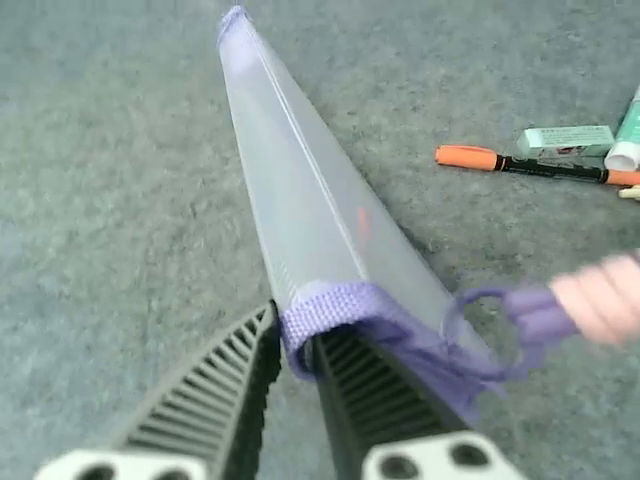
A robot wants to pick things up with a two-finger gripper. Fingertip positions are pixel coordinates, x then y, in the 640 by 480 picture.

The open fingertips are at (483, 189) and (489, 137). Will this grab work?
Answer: Yes

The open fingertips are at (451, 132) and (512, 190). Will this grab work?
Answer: No

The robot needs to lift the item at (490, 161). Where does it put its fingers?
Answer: [[471, 133], [473, 188]]

